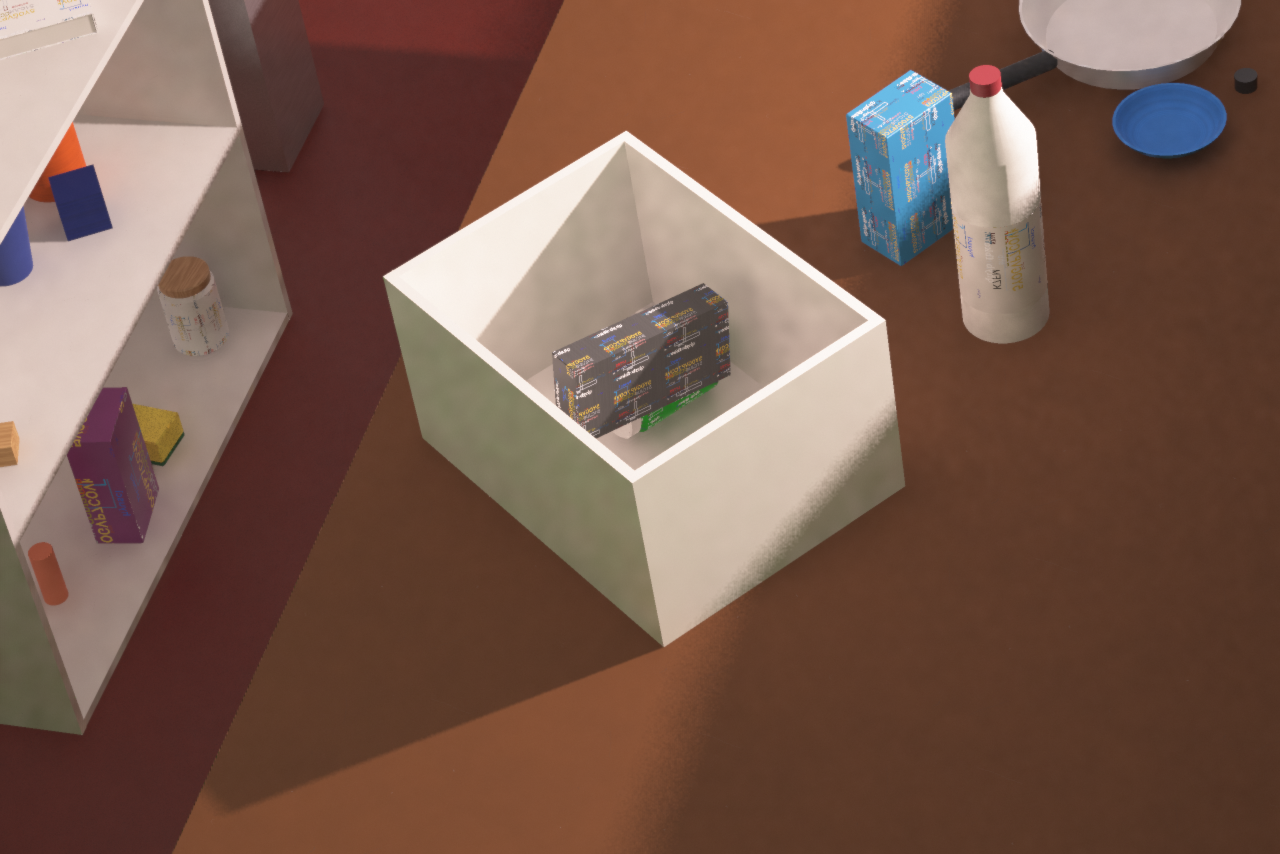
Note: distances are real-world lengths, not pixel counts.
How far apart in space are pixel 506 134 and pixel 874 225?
47.5 cm

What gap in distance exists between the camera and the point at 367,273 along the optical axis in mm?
4904

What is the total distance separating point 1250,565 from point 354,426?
1567 millimetres

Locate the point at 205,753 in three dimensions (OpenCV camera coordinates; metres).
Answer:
(-0.510, 0.384, 4.323)

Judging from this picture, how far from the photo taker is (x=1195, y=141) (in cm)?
387.9

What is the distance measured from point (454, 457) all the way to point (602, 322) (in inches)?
9.06

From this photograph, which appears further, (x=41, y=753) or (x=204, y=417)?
(x=204, y=417)

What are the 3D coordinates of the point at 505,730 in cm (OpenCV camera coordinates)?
(-12.5, 28.2, 341.9)

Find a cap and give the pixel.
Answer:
(1245, 81)

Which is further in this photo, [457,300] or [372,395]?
[372,395]

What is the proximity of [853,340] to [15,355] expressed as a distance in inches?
52.96

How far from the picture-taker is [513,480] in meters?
3.56

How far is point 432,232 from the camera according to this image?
4947 millimetres

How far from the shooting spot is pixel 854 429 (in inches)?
137.04

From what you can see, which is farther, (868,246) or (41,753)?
(41,753)

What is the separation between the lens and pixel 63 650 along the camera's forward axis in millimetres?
4458

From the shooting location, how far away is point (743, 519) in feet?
11.30

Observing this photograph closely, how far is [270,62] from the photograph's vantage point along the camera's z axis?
4973 mm
